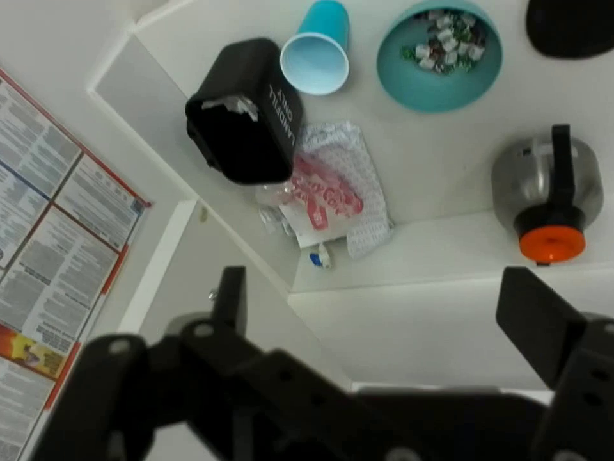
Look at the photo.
Ranking point (47,442) and point (588,189) by depth, the farther comes out as point (588,189).
Of point (441,387) and point (212,339), the one with the larger depth is point (441,387).
Point (248,84) lies at roughly 657 millimetres from the camera.
Point (609,372) lies at roughly 95 millimetres from the camera.
